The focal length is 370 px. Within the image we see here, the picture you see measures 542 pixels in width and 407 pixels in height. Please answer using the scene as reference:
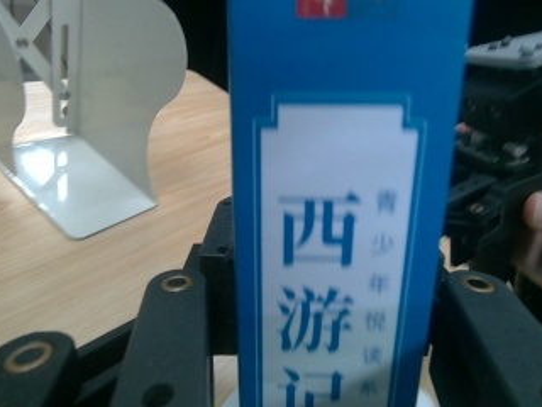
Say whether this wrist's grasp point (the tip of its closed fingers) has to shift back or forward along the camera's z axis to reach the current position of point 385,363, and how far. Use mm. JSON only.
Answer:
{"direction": "back", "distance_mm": 42}

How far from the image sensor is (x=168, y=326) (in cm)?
6.2

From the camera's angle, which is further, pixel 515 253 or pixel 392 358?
pixel 515 253

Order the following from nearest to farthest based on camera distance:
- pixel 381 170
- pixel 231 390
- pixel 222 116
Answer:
pixel 381 170 < pixel 231 390 < pixel 222 116

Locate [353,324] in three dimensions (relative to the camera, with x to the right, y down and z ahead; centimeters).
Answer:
(1.5, 2.3, 6.9)

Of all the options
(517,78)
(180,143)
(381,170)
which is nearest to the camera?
(381,170)

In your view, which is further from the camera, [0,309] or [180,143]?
[180,143]

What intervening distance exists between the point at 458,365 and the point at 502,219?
135mm

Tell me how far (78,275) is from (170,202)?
0.117 metres

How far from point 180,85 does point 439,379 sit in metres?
0.272

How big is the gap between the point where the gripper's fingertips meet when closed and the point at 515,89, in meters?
0.150

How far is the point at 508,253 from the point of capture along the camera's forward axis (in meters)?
0.225

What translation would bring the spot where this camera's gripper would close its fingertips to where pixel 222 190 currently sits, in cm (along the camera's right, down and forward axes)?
(-6.3, -2.2, 29.7)

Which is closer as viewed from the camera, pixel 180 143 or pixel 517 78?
pixel 517 78

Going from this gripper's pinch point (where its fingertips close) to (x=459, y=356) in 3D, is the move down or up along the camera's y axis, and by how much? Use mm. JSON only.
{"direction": "down", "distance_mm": 21}

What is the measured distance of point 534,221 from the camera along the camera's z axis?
7.16 inches

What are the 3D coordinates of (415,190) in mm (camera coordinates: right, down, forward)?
(24, -2, 62)

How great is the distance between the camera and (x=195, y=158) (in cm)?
44.0

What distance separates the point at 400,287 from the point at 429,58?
1.53 inches

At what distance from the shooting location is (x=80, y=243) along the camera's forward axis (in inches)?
11.55

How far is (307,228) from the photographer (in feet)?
0.208

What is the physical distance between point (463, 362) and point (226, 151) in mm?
431

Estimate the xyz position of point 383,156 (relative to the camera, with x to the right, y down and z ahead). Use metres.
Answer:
(0.018, -0.008, 0.060)

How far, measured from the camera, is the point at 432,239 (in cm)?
6.4

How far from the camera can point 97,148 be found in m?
0.379

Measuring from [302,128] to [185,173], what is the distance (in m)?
0.366

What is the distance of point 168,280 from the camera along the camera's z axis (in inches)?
2.95
